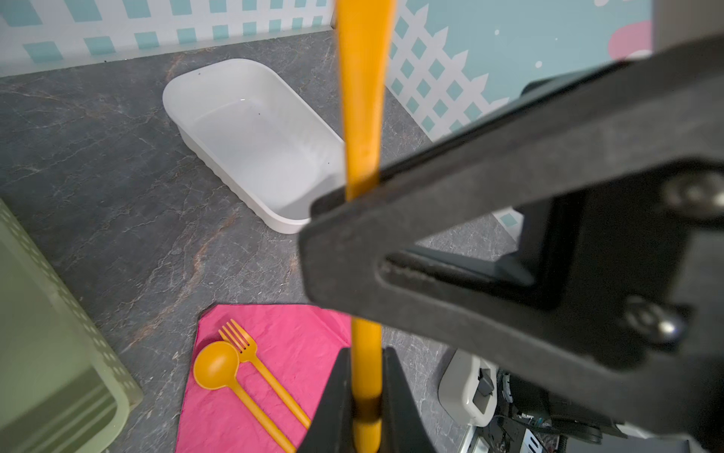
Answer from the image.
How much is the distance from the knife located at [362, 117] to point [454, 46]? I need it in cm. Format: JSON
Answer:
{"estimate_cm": 59.5}
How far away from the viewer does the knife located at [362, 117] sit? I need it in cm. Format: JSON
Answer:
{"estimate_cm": 4.8}
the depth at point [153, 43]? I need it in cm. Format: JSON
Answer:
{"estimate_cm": 41.6}
